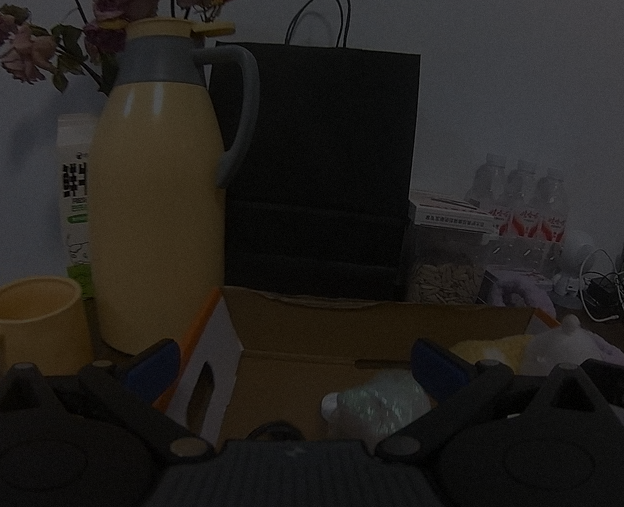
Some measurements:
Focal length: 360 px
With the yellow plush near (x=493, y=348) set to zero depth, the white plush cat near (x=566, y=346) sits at -5.4 centimetres.
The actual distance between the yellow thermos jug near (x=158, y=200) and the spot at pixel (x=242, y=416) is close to 18.6 centimetres.
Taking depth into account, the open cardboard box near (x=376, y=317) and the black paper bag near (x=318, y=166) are 19.6 centimetres apart.
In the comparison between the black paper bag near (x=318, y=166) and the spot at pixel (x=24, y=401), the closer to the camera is the spot at pixel (x=24, y=401).
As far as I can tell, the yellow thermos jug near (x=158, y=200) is 27.8 centimetres from the camera.
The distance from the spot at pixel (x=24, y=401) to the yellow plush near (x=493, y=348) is 30.1 centimetres.
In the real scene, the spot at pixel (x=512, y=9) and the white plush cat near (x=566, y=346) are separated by 55.4 centimetres, point to point.
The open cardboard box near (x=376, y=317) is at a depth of 32.5 centimetres.
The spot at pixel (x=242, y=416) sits 25.7 centimetres from the camera.
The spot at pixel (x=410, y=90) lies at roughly 38.2 centimetres from the camera.
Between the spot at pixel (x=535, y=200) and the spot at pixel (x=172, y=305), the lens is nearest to the spot at pixel (x=172, y=305).
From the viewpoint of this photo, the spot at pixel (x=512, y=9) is 44.1 centimetres away.
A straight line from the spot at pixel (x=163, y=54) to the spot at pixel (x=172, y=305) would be 22.5 centimetres long.
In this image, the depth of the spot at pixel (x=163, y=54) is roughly 26.2 centimetres.
